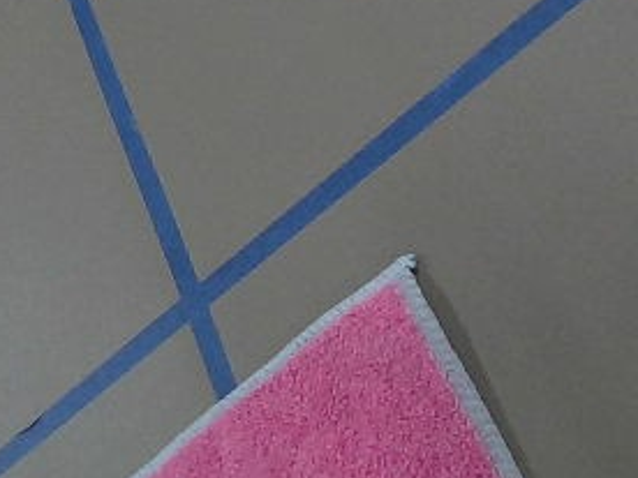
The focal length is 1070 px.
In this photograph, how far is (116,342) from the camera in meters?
0.425

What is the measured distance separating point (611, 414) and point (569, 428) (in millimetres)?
14

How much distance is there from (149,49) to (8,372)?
14.6cm

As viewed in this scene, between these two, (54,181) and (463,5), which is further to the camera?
(54,181)

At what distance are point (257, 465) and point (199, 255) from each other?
86 mm

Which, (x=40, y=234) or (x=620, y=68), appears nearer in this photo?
(x=620, y=68)

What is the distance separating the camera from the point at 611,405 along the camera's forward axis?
291mm

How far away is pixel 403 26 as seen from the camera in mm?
369

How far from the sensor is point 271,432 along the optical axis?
36.2cm

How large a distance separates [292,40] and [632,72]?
0.137 metres

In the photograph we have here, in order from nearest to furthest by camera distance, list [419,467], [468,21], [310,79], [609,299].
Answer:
[609,299] < [419,467] < [468,21] < [310,79]

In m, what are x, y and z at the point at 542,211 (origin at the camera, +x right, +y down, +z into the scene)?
(0.068, -0.009, 0.319)

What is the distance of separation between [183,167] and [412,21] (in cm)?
11.0

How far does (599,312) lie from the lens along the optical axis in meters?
0.300

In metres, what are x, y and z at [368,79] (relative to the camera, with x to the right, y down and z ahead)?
(0.018, -0.055, 0.373)

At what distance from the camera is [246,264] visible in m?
0.391

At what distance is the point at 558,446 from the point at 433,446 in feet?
0.133

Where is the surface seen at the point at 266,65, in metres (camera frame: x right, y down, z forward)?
(-0.019, -0.064, 0.405)

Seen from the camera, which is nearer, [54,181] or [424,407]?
[424,407]

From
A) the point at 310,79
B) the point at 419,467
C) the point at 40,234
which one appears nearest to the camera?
the point at 419,467

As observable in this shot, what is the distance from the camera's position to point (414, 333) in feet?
1.092

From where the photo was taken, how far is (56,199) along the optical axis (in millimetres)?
465

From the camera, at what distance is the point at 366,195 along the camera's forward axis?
1.190ft
